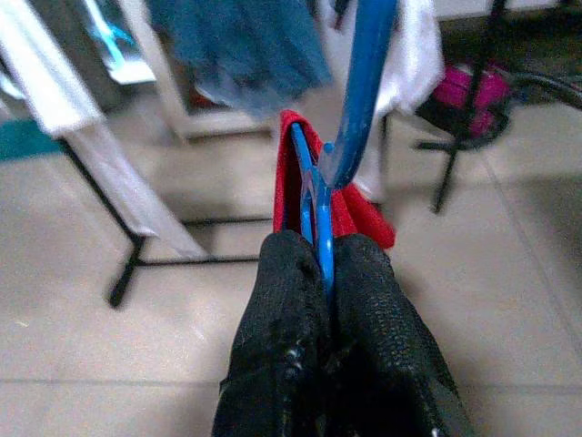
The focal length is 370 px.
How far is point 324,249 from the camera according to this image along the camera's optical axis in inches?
3.18

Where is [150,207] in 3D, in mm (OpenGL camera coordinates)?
(-295, 17, -782)

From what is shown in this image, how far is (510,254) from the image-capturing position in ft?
2.648

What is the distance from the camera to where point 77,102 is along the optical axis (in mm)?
513

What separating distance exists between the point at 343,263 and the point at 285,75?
438 millimetres

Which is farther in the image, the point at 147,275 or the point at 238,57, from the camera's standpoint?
the point at 147,275

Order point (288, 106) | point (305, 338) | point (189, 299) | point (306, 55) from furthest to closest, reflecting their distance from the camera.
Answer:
point (189, 299), point (288, 106), point (306, 55), point (305, 338)

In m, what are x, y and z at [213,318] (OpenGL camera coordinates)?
(-0.170, -0.234, -0.826)

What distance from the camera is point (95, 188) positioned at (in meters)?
0.811

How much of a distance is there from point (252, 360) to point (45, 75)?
1.857 feet

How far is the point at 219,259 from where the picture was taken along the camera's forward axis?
924 millimetres

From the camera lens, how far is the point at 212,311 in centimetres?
83.8

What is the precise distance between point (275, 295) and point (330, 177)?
0.025 m

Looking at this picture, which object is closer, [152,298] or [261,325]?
[261,325]

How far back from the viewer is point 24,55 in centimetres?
46.9

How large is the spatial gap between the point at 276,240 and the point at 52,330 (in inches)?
39.85

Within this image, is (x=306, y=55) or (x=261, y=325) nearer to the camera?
(x=261, y=325)

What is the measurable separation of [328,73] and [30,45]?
381 millimetres

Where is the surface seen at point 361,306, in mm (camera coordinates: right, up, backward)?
(13, -16, -64)

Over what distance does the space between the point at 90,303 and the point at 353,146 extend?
1013 mm

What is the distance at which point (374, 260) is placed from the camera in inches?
2.92

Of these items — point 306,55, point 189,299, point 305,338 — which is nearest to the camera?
point 305,338

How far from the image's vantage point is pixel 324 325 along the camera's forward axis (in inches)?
2.53
